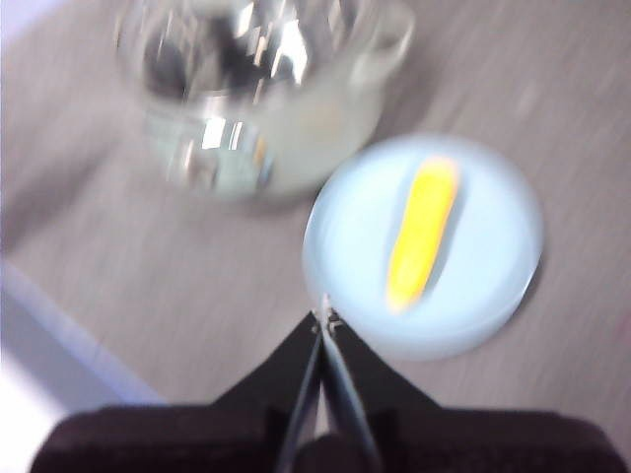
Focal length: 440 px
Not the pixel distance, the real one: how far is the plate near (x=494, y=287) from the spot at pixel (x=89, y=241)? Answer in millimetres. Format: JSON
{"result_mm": 408}
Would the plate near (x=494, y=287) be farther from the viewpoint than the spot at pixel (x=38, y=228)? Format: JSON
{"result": false}
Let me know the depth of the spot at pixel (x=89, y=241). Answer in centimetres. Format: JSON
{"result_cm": 48}
